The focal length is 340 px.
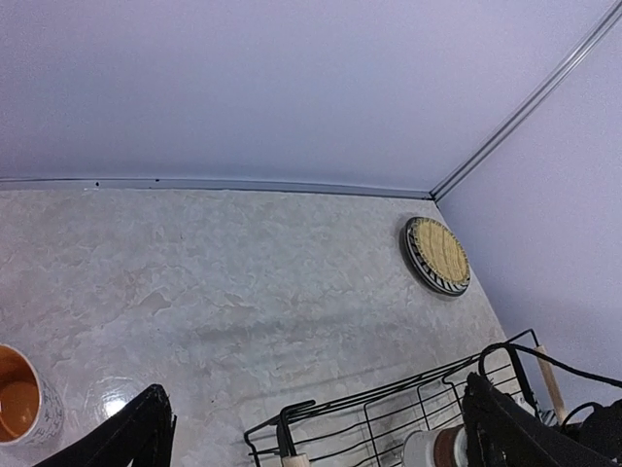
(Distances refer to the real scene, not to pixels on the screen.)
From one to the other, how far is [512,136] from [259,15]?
2.486ft

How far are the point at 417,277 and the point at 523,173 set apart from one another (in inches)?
17.09

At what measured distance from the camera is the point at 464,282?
0.72 meters

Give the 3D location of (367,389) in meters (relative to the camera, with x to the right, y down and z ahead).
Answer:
(0.086, 0.239, 0.489)

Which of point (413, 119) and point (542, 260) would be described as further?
point (542, 260)

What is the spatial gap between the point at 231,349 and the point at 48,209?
329 millimetres

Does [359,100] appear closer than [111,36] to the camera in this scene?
No

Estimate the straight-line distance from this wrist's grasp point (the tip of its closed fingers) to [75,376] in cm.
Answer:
35.8

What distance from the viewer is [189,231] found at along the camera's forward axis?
0.49 m

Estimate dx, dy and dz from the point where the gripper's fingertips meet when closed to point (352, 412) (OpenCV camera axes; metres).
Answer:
(0.057, 0.207, 0.358)

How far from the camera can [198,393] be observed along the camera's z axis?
36.9cm

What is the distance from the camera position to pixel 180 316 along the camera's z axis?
414 mm

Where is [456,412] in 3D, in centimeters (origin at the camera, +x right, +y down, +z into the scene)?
(25.9, 31.9, 52.3)

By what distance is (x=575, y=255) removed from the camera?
67.7cm

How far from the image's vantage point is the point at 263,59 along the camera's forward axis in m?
0.43

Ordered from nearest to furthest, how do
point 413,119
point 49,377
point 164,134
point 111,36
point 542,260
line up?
point 49,377, point 111,36, point 164,134, point 413,119, point 542,260

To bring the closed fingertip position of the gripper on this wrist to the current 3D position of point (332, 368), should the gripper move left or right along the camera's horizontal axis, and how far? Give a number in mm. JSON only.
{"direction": "right", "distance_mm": 30}

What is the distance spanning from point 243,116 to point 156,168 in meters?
0.17

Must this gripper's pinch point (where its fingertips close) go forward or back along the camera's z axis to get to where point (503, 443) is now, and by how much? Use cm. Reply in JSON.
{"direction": "back", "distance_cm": 2.8}

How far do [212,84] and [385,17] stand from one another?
10.50 inches

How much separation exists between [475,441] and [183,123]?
50.9cm

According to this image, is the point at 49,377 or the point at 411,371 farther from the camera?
the point at 411,371

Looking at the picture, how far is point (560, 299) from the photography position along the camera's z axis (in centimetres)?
71.0

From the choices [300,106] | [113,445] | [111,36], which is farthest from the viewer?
[300,106]

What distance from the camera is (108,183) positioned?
474 millimetres

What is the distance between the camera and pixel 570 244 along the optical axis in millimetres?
690

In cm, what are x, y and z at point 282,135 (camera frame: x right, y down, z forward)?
(-5.1, -16.9, 57.5)
